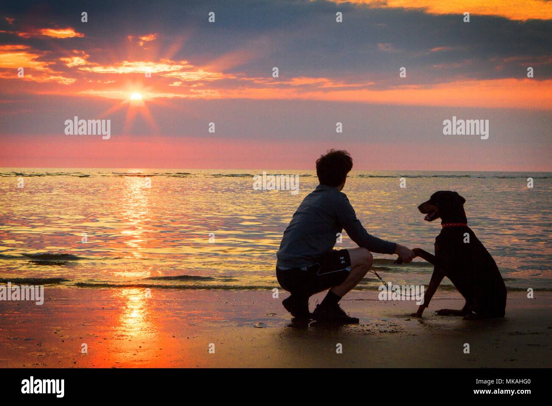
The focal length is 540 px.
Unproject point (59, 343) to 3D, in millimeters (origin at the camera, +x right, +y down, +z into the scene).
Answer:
(-1712, 1111, 4312)

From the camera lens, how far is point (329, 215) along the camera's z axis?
15.9 feet

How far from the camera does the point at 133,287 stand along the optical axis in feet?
23.9

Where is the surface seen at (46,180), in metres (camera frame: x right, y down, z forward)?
(-22.26, -2.20, 52.84)

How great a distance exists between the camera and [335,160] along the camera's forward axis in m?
4.96

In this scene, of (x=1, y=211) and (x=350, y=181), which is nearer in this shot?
(x=1, y=211)

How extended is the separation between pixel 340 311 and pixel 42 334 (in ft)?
8.63

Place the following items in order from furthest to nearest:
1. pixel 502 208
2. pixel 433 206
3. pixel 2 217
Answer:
pixel 502 208
pixel 2 217
pixel 433 206

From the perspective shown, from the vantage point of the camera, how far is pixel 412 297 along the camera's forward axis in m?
6.75

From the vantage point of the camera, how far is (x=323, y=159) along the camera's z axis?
498 cm

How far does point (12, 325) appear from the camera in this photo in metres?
4.94

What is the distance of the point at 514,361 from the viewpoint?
3.84 meters

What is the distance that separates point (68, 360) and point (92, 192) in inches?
1228

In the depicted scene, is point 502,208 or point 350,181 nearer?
point 502,208

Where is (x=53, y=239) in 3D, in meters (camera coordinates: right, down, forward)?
(-5.08, 0.83, 12.42)

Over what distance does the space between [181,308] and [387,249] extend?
2.41m

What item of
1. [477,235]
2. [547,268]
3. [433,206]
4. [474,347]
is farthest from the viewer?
[477,235]

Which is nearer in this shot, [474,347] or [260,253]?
[474,347]

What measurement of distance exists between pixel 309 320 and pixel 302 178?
7311 centimetres

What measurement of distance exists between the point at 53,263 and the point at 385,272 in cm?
574

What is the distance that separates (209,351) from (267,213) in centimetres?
1553

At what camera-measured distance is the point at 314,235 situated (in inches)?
193

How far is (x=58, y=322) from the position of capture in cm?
507
